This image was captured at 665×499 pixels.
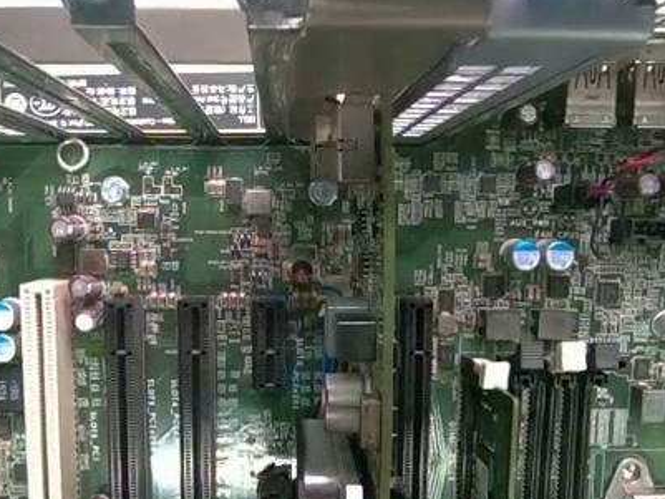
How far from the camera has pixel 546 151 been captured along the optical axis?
0.623 feet

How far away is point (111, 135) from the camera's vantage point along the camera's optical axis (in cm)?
17.5

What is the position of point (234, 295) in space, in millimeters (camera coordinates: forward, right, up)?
(185, -28, -13)

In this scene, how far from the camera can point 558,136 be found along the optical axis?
190 mm

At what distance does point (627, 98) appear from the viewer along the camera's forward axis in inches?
6.97

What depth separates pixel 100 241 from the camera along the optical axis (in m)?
0.181

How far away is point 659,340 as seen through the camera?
0.195m

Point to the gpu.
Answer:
(352, 382)

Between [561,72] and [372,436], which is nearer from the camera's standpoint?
[561,72]

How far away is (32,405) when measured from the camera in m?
0.169

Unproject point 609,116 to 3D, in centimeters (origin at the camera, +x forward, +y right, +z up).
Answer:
(17.5, 7.1, 3.4)

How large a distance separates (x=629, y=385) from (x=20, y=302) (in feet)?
0.570

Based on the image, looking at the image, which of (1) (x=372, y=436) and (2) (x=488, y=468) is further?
(2) (x=488, y=468)

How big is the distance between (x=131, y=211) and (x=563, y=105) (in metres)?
0.119

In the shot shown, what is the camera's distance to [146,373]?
0.601ft

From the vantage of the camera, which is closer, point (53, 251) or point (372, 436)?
point (372, 436)

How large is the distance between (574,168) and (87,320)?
142 mm

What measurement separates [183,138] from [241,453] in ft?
0.300
